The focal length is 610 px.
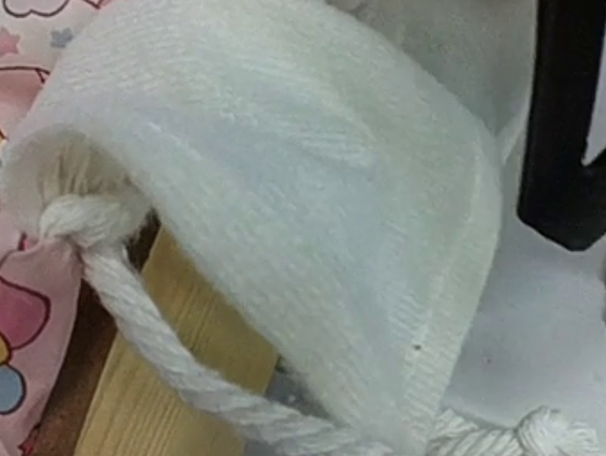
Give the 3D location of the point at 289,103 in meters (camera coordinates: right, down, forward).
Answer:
(-0.002, -0.017, 0.082)

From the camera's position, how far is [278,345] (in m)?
0.08

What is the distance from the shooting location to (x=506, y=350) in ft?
0.52

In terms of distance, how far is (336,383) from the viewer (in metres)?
0.08

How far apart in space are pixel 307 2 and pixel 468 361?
0.11 meters

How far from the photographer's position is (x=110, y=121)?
0.233 feet

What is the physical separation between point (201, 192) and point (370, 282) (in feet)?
0.09

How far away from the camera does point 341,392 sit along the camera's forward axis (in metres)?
0.08

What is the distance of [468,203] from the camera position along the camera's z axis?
0.326 feet

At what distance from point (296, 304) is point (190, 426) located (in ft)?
0.15

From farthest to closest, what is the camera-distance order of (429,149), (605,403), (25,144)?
(605,403) > (429,149) > (25,144)

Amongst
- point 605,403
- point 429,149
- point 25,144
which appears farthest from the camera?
point 605,403

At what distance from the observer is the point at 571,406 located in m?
0.15

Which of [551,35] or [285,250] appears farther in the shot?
[551,35]

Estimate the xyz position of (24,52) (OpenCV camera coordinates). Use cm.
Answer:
(-5.2, -3.1, 10.2)

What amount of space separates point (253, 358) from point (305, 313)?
3.3cm

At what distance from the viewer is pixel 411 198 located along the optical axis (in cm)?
9.2

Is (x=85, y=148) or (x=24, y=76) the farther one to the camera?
(x=24, y=76)

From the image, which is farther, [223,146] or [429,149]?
[429,149]

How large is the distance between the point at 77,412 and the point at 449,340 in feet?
0.20

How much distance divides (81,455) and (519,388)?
4.48 inches

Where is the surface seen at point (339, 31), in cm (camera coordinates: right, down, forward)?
(0.5, -2.9, 8.7)

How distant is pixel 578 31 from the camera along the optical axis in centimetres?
9.7
